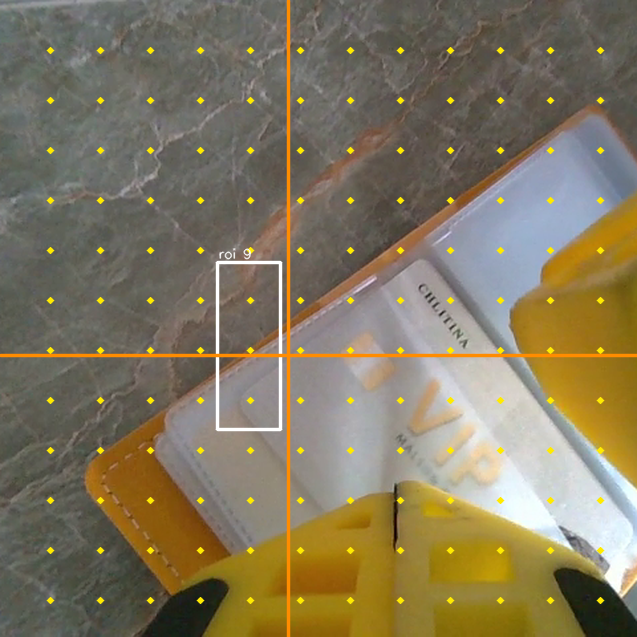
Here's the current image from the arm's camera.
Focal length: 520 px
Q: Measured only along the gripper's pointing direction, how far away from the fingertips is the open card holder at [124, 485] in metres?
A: 0.007
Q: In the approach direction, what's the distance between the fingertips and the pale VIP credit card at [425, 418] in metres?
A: 0.024
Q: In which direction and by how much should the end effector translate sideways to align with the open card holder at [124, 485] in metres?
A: left by 0.055
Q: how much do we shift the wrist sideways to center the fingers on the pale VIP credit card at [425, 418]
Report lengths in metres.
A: right by 0.004
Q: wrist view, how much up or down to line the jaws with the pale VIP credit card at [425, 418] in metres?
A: up by 0.003
